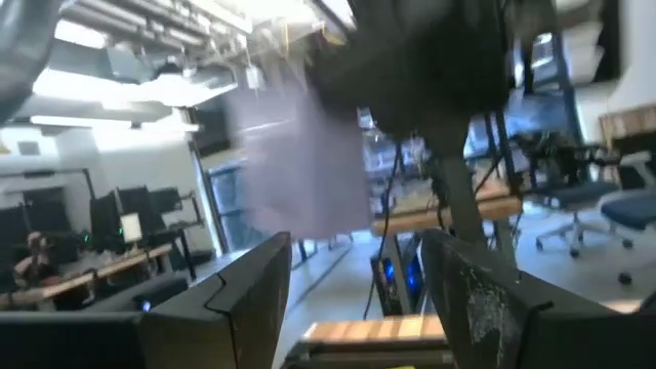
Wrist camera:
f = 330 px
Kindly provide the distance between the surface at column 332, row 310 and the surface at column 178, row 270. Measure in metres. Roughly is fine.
Around 1.96 m
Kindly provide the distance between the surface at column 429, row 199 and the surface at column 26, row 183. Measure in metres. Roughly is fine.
Around 4.31 m
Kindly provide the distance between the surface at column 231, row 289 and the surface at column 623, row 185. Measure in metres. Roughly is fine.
Around 3.38 m
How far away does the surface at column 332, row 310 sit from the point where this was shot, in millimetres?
Around 2880 mm
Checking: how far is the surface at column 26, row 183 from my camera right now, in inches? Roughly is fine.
Around 144 in
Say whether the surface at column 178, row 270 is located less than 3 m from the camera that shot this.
No
